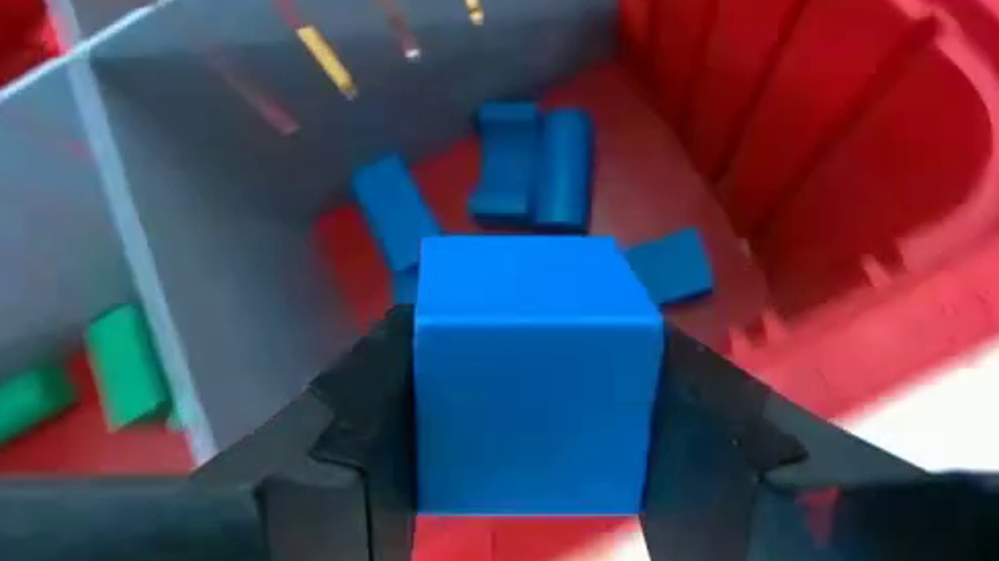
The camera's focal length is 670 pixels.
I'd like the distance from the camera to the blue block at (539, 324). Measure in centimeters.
I'd say 7.9 centimeters.
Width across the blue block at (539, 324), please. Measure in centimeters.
That'd be about 2.9 centimeters.
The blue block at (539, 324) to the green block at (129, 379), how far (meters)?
approx 0.332 meters
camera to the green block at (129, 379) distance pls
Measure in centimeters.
Estimated at 34.7 centimeters.
